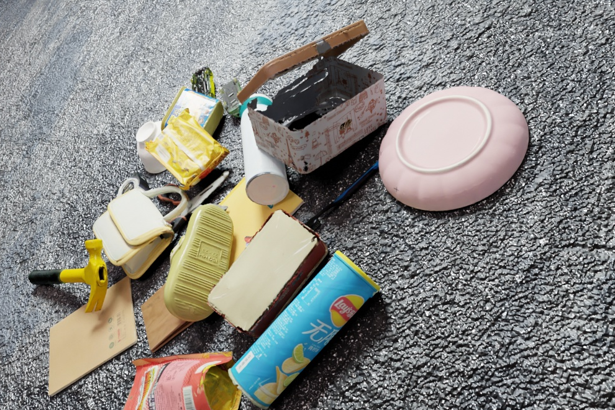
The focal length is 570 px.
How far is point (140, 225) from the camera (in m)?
0.999
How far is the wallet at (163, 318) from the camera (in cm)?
92.5
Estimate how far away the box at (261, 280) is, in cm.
78.4
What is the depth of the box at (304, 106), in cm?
82.5
